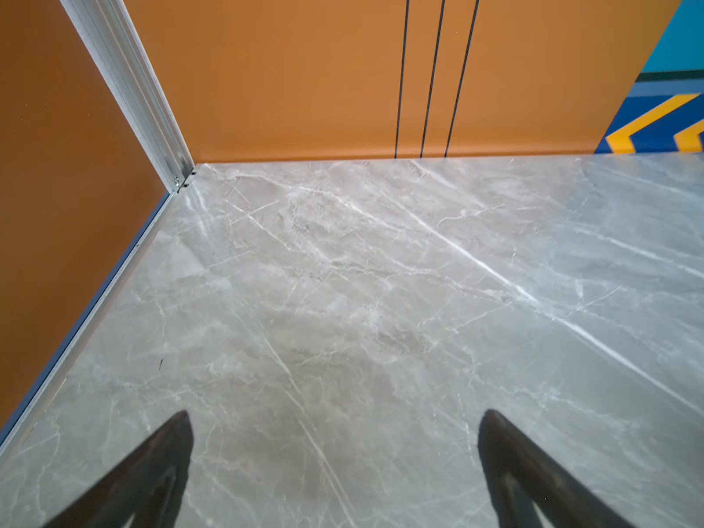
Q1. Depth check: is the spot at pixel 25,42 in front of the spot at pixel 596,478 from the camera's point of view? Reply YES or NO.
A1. NO

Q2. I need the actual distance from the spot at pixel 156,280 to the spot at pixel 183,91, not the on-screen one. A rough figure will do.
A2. Around 25 centimetres

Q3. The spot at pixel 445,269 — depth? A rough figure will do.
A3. Around 29 centimetres

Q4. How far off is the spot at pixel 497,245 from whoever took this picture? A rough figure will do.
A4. Around 31 centimetres

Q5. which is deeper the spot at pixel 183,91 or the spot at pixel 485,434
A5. The spot at pixel 183,91

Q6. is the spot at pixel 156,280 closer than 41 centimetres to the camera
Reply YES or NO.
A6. YES

